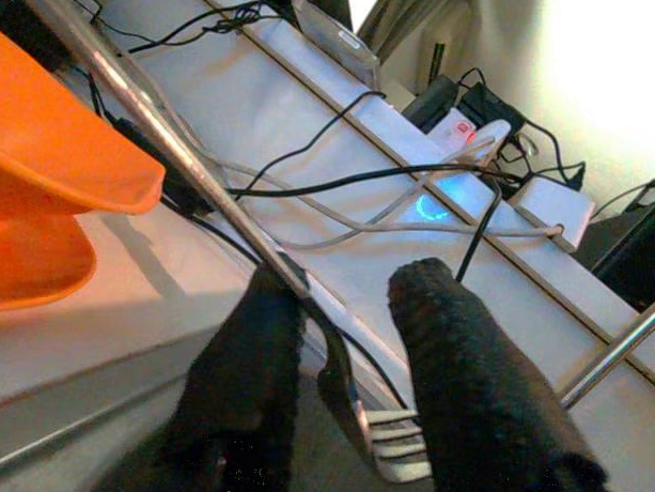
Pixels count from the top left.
Prompt: What's the camera depth reading for pixel <69, 452>?
Response: 14.1 cm.

Prompt: Estimate the distance from the camera to pixel <200, 102>.
Response: It's 53.2 cm away.

Prompt: What's the distance from my viewpoint to pixel <235, 316>?
Response: Depth: 7.9 cm.

Prompt: Pixel <100, 206> or pixel <122, 316>: which one is farther away from the camera?
Response: The farther one is pixel <122, 316>.

Prompt: Distance from camera: which is greater, pixel <248, 29> or pixel <152, 423>?
Response: Pixel <248, 29> is further.

